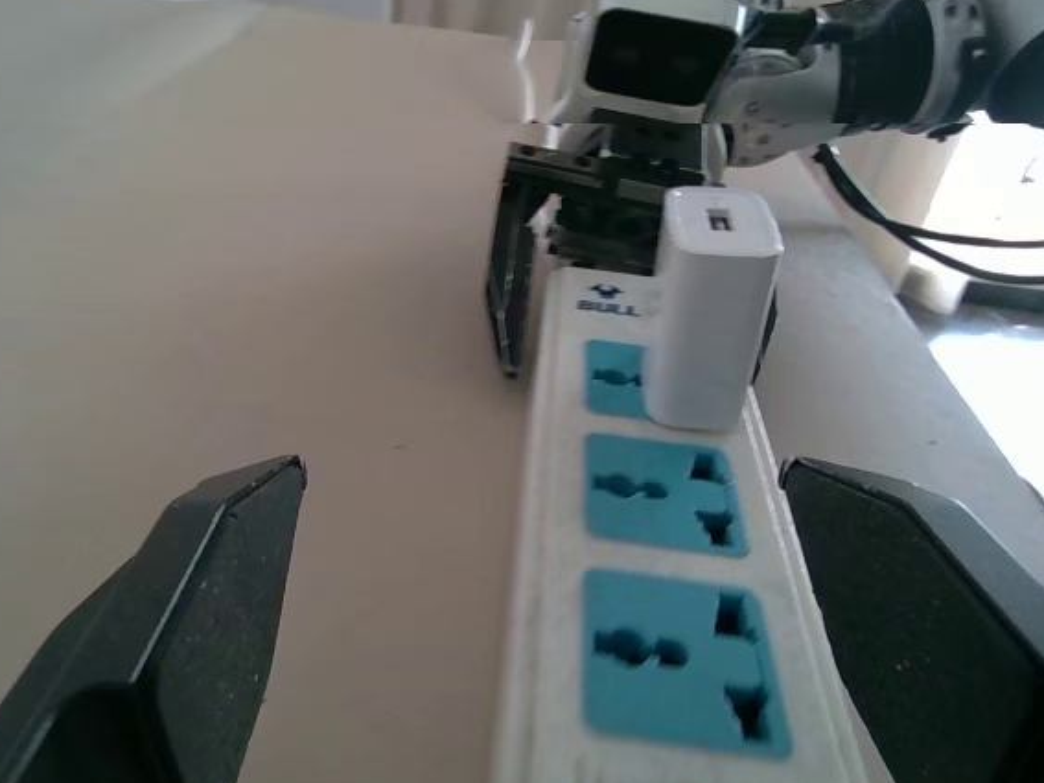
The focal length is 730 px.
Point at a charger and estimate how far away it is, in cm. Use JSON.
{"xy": [720, 247], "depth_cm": 14.9}
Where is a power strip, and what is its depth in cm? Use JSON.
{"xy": [676, 719], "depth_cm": 11.9}
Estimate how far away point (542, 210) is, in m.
0.285
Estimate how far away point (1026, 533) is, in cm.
20.7
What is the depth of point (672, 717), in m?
0.120
